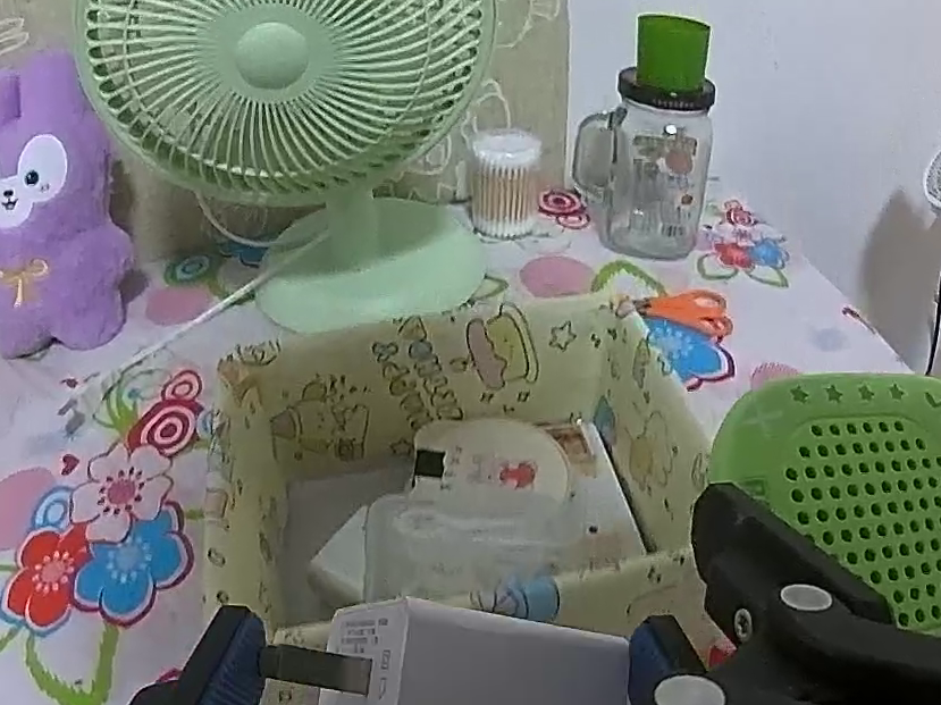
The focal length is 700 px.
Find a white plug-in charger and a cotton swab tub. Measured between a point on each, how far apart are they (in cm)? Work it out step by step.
White plug-in charger: at (490, 694), depth ≈ 10.2 cm
Cotton swab tub: at (503, 184), depth ≈ 52.1 cm
Offset across the image ≈ 24.2 cm
Depth offset = 52.1 - 10.2 = 41.9 cm
Distance = √(offset across the image² + depth offset²) = √(24.2² + 41.9²) = 48.4 cm
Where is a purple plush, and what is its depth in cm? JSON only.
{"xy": [36, 213], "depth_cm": 41.9}
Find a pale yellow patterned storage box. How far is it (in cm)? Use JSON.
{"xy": [252, 509], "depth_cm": 28.4}
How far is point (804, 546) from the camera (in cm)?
9.3
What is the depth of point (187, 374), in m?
0.457
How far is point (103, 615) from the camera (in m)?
0.328
